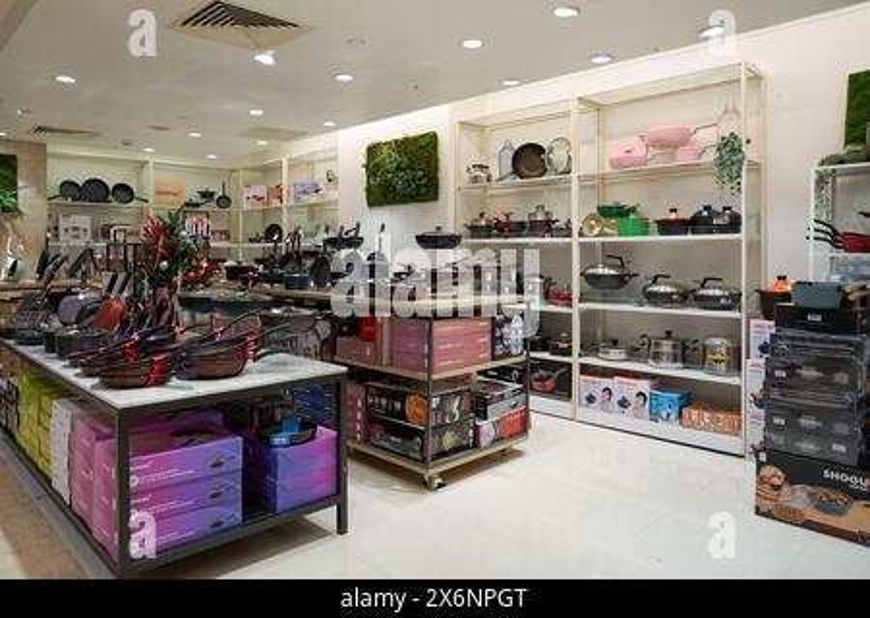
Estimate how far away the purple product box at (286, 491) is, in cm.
259.4
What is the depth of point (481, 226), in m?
5.24
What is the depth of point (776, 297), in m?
3.49
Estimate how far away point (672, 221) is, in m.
4.14
